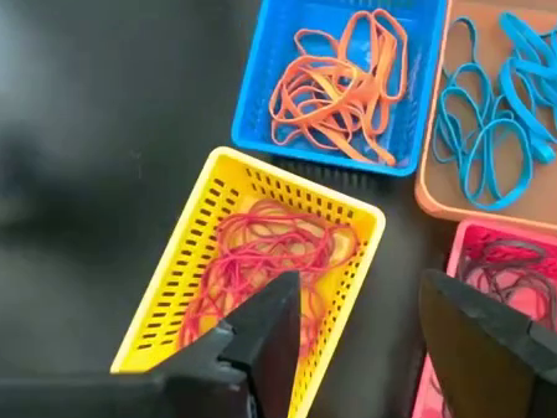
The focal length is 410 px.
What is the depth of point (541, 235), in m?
0.225
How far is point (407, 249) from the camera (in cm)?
28.7
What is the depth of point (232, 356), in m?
0.063
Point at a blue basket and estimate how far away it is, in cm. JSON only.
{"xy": [418, 19], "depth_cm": 29.8}
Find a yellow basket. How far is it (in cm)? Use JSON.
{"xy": [238, 180], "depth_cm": 27.8}
